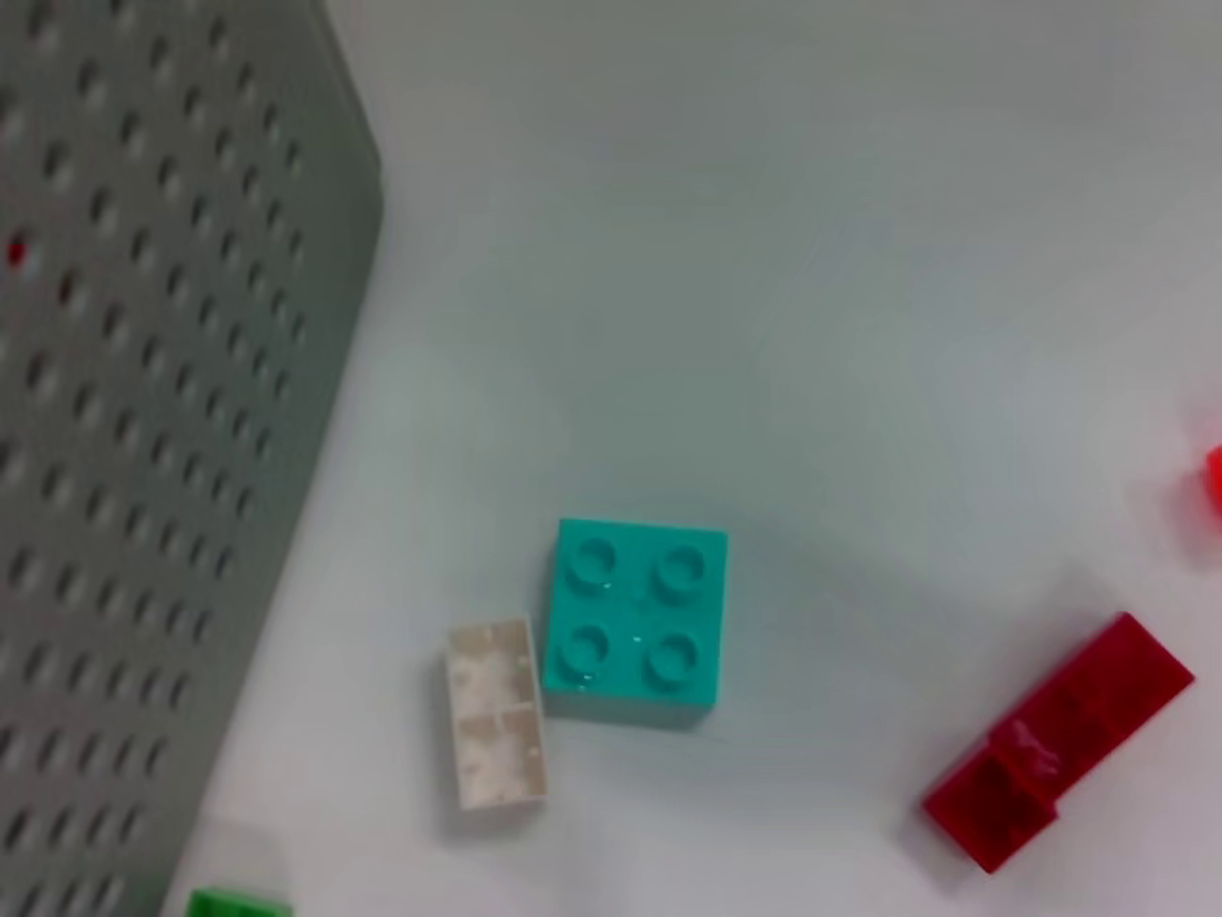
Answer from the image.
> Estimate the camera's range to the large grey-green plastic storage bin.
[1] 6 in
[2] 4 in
1
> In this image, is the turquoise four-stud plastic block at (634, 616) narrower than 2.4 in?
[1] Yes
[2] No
1
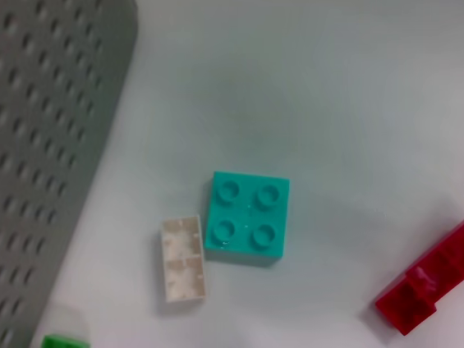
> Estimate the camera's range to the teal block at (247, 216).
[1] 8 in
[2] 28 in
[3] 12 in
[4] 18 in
1
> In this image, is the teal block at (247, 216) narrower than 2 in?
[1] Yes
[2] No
1
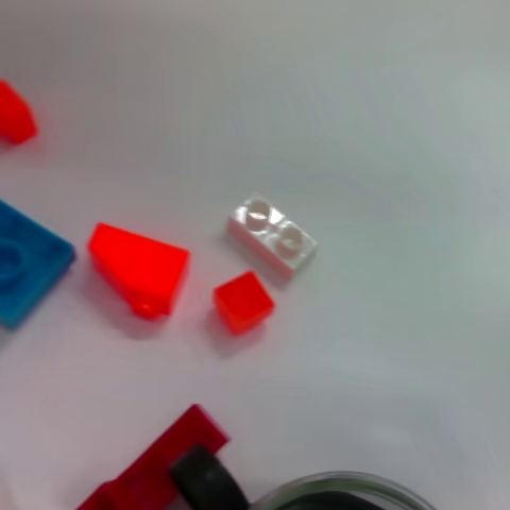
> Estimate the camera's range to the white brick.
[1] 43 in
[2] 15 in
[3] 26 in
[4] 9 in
4
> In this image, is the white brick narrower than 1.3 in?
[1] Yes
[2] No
1
